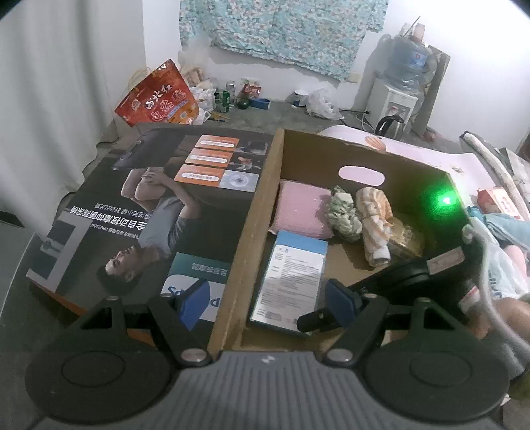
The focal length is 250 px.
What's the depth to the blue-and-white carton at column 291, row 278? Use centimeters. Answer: 29.5 cm
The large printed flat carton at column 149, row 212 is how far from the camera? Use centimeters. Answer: 42.2 cm
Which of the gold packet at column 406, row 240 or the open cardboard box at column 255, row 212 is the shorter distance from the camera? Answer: the open cardboard box
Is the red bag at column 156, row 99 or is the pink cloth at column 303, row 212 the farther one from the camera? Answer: the red bag
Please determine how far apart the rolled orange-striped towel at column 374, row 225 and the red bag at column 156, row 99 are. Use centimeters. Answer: 124.9 cm
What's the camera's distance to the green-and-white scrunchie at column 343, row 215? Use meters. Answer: 0.329 m
